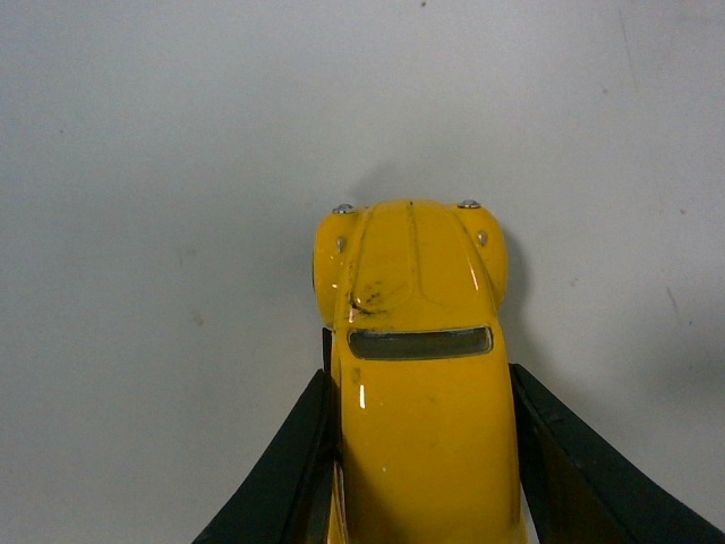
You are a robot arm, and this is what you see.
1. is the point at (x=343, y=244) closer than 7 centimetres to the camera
no
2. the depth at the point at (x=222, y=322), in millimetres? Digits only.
121
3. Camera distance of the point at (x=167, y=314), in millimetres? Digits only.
121
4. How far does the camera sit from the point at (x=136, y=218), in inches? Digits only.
5.0
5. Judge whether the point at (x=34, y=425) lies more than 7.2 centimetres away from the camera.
yes
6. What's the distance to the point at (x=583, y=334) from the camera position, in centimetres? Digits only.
12.5
